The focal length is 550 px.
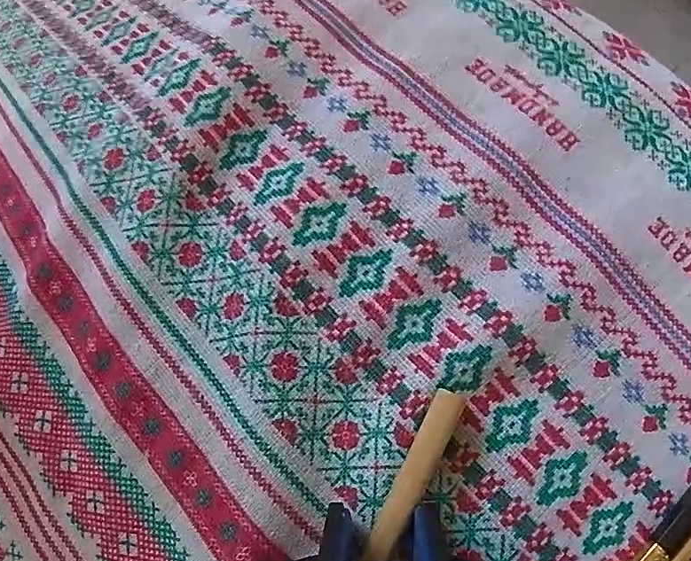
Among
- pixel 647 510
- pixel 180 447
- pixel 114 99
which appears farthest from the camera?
pixel 114 99

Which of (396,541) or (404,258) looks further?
(404,258)

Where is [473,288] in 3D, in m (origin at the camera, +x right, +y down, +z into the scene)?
(0.029, 0.001, 0.124)

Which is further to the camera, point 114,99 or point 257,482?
point 114,99

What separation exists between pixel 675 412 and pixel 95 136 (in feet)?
0.601

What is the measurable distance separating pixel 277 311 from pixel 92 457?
0.061 m

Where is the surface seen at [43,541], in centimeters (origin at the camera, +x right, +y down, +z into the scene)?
(-8.3, 6.5, 11.7)

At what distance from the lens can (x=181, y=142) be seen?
0.153 metres

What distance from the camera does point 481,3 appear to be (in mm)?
156

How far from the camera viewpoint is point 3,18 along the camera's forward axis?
0.206m

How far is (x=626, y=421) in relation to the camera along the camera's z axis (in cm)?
10.8

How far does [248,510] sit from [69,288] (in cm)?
8.2

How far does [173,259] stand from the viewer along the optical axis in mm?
139

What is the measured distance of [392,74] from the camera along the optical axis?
0.147m

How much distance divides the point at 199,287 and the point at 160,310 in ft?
0.038

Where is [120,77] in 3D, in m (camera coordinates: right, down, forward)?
(-0.078, -0.073, 0.169)

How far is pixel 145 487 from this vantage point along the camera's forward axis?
0.391ft

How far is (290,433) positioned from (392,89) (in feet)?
0.312

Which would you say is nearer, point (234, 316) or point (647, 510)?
point (647, 510)

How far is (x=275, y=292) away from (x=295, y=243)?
1.3 centimetres

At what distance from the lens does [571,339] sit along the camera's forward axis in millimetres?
116

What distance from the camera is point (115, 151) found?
15.7 centimetres

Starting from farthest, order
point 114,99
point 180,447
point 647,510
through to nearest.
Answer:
point 114,99, point 180,447, point 647,510
